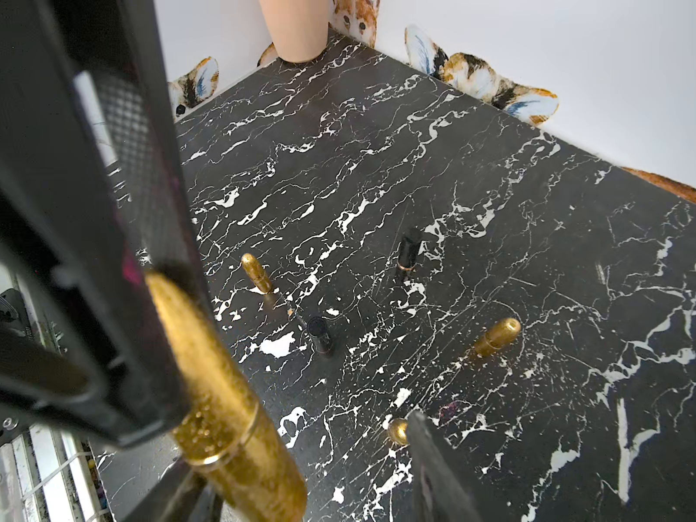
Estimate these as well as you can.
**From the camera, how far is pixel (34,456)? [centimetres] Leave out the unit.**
29.0

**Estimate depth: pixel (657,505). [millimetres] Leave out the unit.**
266

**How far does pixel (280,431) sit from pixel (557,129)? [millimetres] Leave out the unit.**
556

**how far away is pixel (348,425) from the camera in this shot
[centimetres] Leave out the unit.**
29.6

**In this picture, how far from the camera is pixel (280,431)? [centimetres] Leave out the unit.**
29.5

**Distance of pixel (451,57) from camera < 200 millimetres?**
no

